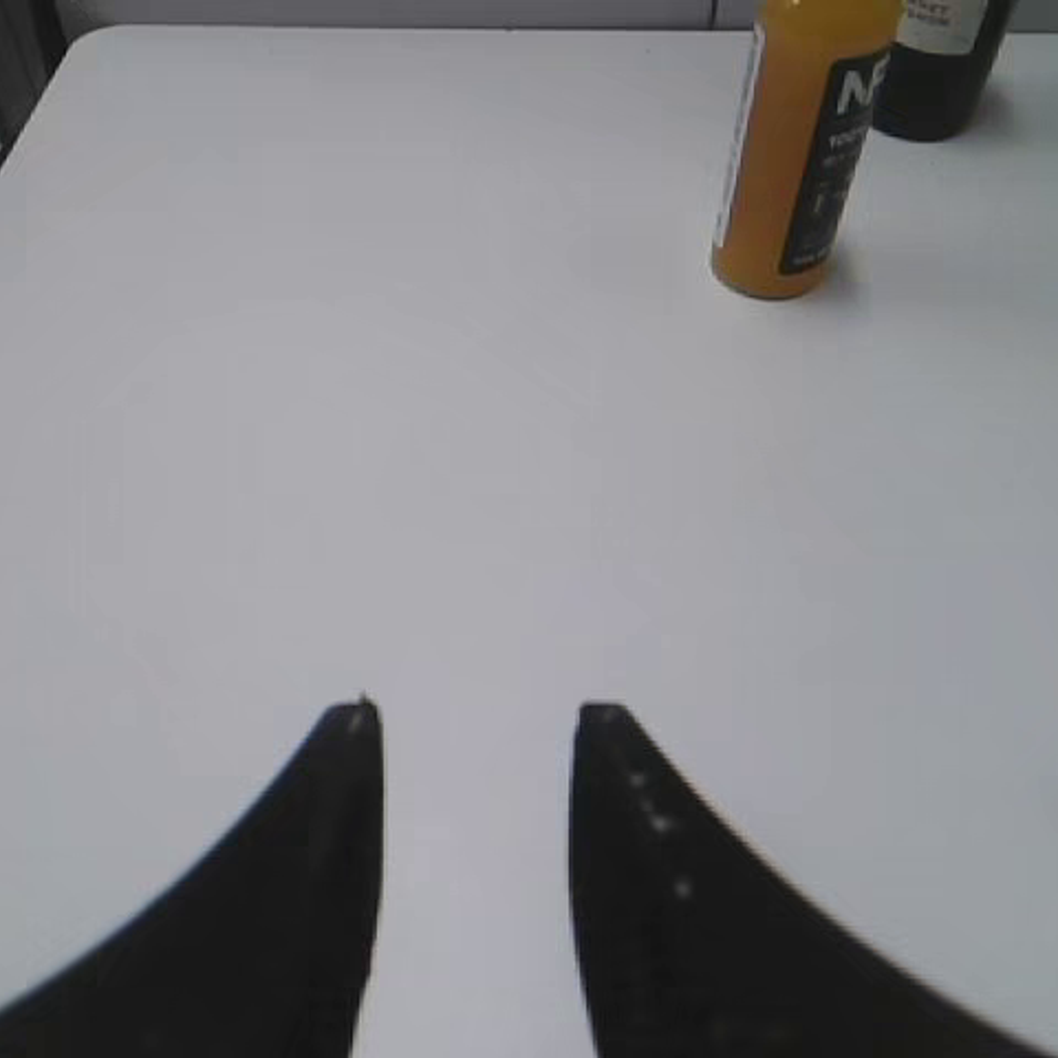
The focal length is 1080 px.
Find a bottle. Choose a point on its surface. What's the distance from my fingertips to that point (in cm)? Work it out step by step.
Where the fingertips would meet: at (475, 790), depth ~ 12.0 cm
Bottle: at (818, 56), depth ~ 37.6 cm
Ahead = object depth - fingertip depth = 37.6 - 12.0 = 25.6 cm
Right of the fingertips ~ 12.3 cm
Down from the fingertips ~ -18.5 cm
Distance = sqrt(ahead**2 + right**2 + down**2) = sqrt(25.6**2 + 12.3**2 + (-18.5)**2) = 33.9 cm
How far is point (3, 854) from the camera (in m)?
0.323
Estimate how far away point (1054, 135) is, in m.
0.519
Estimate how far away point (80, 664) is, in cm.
36.3
